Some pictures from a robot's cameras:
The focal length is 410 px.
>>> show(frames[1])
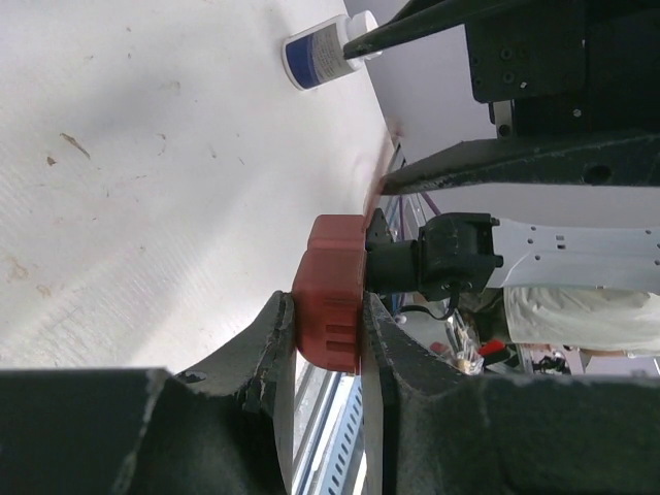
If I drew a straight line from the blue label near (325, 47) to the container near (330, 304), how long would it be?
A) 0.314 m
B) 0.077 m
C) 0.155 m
A) 0.314 m
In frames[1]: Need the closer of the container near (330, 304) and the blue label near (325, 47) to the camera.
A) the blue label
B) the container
B) the container
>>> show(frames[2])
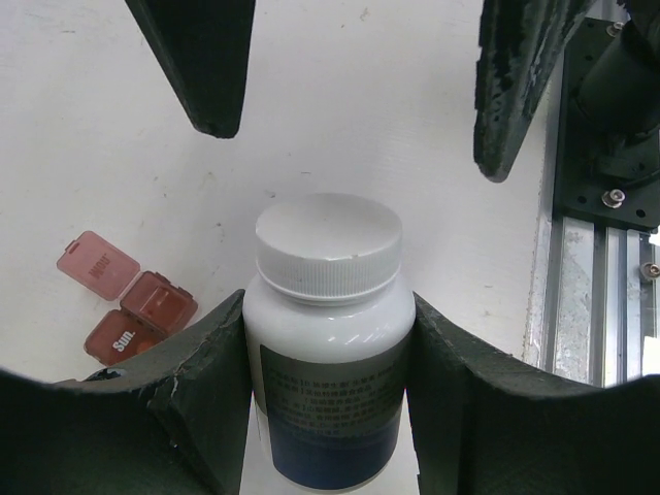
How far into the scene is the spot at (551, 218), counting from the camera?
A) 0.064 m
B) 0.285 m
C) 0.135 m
B) 0.285 m
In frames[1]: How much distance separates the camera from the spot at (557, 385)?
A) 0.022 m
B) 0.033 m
B) 0.033 m
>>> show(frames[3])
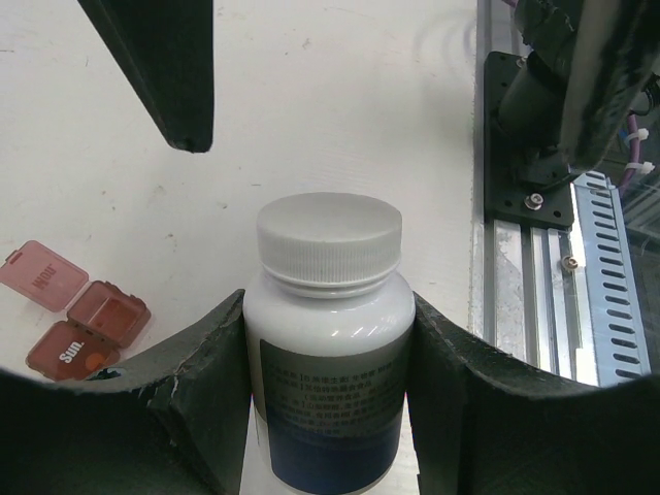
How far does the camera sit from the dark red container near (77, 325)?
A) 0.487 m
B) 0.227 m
B) 0.227 m
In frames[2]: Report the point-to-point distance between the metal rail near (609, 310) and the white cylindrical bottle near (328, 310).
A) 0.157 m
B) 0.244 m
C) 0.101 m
B) 0.244 m
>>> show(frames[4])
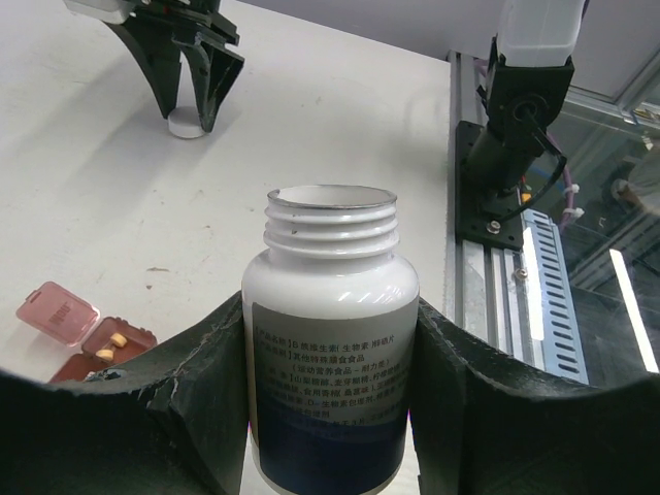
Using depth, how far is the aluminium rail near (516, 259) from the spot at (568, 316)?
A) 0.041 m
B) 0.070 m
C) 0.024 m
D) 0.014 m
B) 0.070 m
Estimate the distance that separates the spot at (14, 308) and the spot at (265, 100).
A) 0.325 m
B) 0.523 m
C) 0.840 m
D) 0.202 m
A) 0.325 m
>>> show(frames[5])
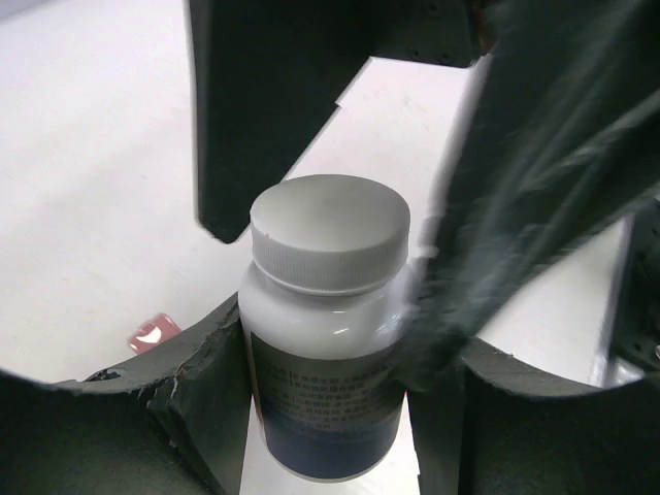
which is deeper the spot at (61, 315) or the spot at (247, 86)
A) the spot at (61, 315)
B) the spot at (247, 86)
A) the spot at (61, 315)
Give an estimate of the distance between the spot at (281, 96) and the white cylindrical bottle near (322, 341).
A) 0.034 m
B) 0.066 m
B) 0.066 m
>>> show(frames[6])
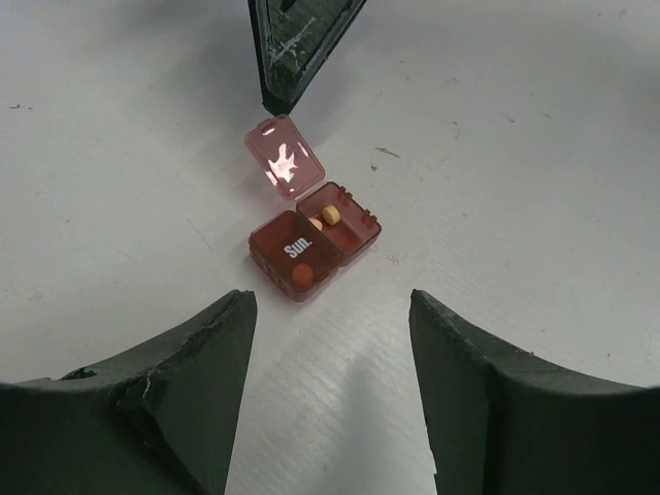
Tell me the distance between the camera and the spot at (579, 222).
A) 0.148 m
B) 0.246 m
B) 0.246 m
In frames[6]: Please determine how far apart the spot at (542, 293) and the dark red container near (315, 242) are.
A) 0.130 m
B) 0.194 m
A) 0.130 m
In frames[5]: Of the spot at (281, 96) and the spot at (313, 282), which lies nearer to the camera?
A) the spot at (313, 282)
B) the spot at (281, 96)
A) the spot at (313, 282)
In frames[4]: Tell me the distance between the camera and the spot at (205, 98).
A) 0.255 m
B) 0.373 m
B) 0.373 m
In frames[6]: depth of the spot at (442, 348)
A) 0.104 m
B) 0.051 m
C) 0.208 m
A) 0.104 m
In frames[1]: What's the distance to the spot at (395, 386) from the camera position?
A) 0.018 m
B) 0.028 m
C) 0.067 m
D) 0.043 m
C) 0.067 m
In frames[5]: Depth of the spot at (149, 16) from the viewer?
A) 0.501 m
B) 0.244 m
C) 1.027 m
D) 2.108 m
A) 0.501 m
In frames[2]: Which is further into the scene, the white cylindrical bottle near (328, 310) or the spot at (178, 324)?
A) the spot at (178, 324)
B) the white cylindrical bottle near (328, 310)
A) the spot at (178, 324)
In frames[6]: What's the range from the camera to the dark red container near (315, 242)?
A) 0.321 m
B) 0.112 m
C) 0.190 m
C) 0.190 m
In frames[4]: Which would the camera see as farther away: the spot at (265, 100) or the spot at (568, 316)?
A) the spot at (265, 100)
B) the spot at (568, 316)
A) the spot at (265, 100)
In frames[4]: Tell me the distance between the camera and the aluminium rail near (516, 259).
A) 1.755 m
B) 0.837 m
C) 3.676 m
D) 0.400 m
D) 0.400 m
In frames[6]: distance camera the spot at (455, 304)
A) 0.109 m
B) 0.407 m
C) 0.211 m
C) 0.211 m
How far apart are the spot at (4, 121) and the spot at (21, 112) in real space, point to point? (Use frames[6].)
0.010 m.
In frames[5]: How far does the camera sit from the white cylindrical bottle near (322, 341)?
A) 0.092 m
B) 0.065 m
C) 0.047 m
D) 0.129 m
A) 0.092 m
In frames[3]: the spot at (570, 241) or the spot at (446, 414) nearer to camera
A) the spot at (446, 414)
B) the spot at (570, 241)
A) the spot at (446, 414)
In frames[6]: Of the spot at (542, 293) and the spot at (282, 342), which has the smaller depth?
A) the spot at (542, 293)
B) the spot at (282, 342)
B) the spot at (282, 342)
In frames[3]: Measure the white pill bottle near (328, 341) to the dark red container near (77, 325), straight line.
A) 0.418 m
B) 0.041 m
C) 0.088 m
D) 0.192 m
D) 0.192 m
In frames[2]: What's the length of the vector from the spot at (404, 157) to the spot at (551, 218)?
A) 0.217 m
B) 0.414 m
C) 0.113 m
C) 0.113 m
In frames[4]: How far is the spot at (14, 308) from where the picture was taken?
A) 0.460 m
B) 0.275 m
B) 0.275 m
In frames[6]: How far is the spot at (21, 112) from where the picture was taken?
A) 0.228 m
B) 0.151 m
A) 0.228 m
